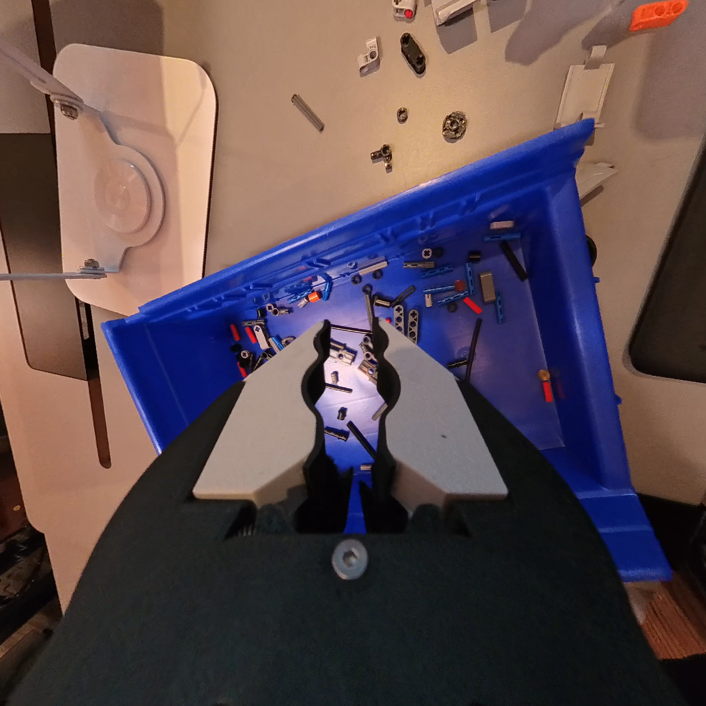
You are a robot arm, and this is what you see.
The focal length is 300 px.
How far is the surface at 28,423 from where the picture was taken in centimeters?
39.7 cm
From where this photo was taken, how far away is the surface at 280,334 in centimeters?
27.7 cm
How far does the camera sit from the surface at 334,42 in centimeters?
21.4 cm
What distance separates the surface at 648,7 from the camera in centimeters?
16.8 cm
Could you estimate how far the surface at 394,147 is from the camera in centimeters?
22.1 cm
